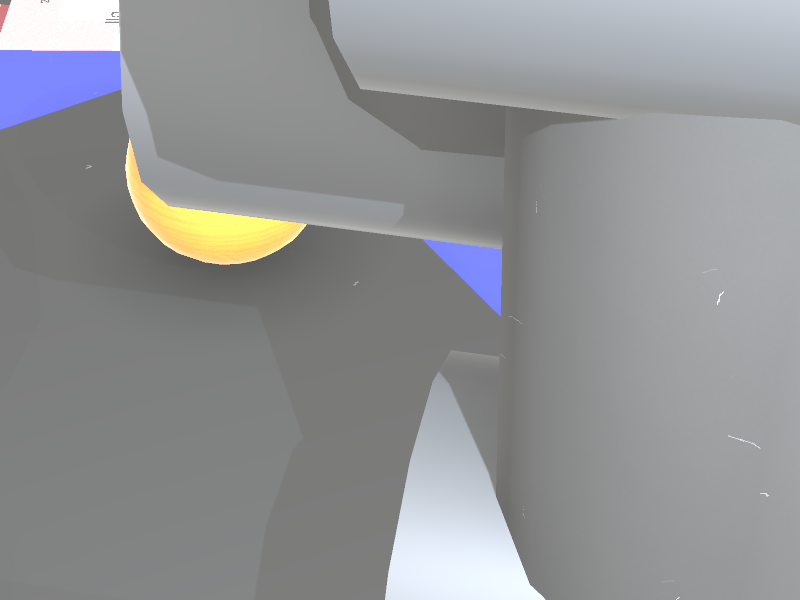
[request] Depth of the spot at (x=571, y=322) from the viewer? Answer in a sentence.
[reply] The depth is 313 millimetres.
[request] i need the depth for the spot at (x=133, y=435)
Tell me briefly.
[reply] Estimated at 686 millimetres.
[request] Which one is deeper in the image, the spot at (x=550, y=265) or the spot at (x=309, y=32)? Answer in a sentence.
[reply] The farther one is the spot at (x=309, y=32).
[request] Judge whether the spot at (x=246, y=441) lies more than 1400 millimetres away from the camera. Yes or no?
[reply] no
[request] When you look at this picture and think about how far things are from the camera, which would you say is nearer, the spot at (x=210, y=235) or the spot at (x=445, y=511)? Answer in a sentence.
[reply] That's the spot at (x=445, y=511).
